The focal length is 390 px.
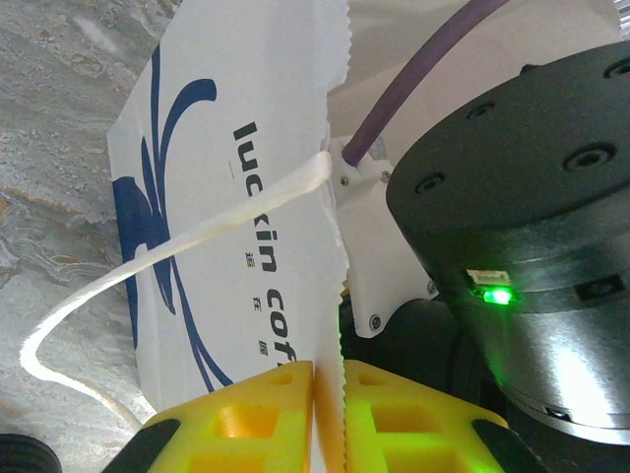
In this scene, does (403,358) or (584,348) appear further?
(403,358)

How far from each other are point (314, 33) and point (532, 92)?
4.7 centimetres

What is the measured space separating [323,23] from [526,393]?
9.1cm

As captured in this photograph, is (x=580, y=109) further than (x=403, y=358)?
No

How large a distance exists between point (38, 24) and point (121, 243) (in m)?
0.167

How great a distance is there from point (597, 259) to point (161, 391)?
27.1 cm

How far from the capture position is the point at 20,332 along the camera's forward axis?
265 mm

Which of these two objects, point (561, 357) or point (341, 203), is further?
point (341, 203)

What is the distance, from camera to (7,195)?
0.862 feet

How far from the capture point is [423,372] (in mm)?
135

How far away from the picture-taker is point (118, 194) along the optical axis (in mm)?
286

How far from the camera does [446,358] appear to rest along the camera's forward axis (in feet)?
0.432

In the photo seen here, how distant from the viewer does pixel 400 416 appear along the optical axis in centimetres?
7.1

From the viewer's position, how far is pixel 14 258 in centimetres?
26.4

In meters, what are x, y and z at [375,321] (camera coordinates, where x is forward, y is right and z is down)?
(0.154, 0.022, 0.034)

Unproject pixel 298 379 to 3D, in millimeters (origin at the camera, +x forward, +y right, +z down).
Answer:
(78, -4, 29)

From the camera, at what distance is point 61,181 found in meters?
0.282
